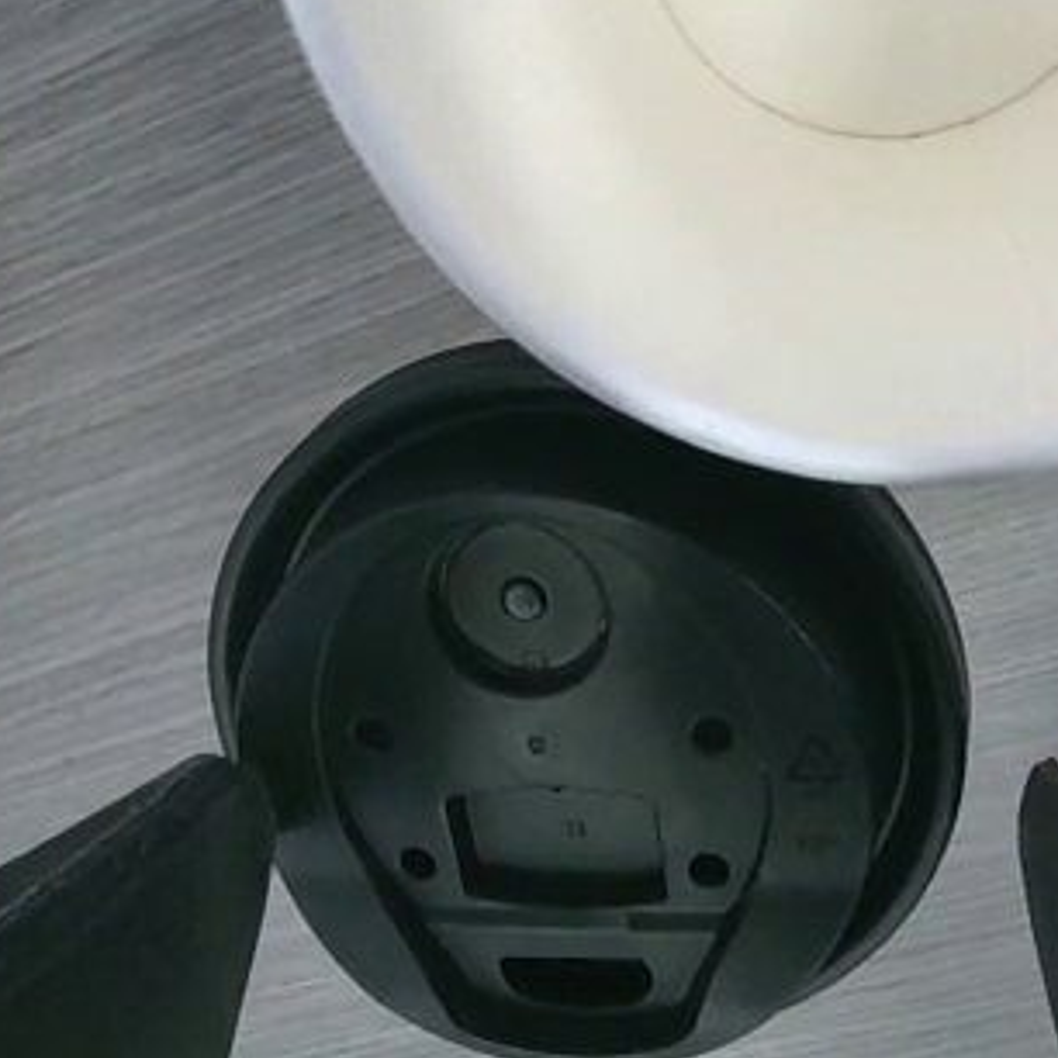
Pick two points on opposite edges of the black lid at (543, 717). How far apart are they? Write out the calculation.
True size ≈ 8.9 cm
Opposite edges: (218, 588), (932, 871)
Apparent size = √((932 − 218)² + (871 − 588)²) = 768 px
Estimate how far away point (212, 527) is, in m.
0.254
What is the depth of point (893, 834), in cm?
15.1
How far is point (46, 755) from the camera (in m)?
0.281
